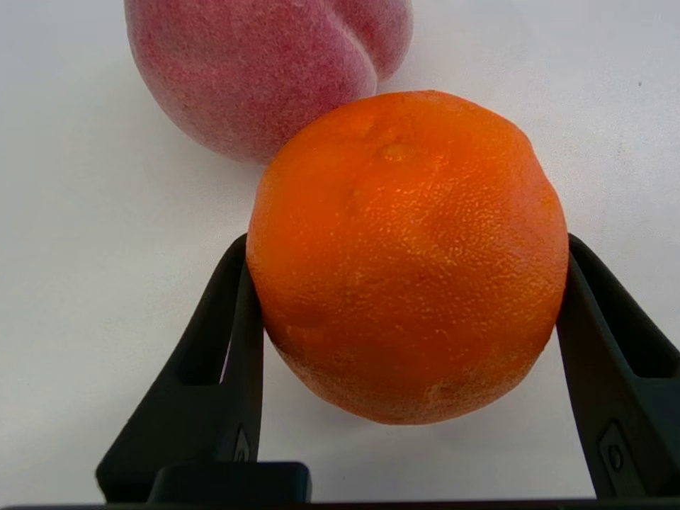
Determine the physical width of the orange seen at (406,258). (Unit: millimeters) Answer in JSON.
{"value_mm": 65}
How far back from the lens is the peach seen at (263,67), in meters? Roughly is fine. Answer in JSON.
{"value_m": 0.10}
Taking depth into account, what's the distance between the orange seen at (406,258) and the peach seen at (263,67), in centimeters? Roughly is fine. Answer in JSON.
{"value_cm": 5}
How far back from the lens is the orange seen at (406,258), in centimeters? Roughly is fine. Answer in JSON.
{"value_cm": 8}
